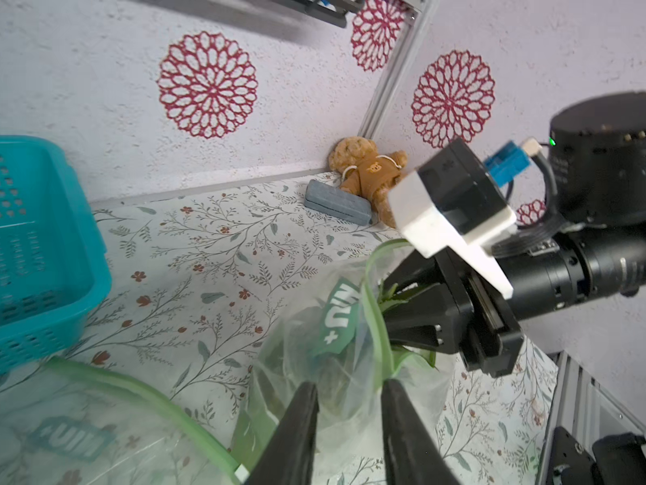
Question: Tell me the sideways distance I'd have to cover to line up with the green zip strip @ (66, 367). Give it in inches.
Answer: 12.1 in left

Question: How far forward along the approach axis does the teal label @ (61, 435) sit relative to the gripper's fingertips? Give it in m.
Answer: 0.088 m

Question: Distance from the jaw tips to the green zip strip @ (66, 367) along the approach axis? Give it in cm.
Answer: 13.6 cm

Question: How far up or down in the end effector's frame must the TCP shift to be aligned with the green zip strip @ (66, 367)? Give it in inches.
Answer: 6.1 in down

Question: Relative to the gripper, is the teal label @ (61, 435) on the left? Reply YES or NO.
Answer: YES

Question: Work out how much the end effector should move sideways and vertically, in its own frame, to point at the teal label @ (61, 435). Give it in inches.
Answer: 11.0 in left; 7.2 in down

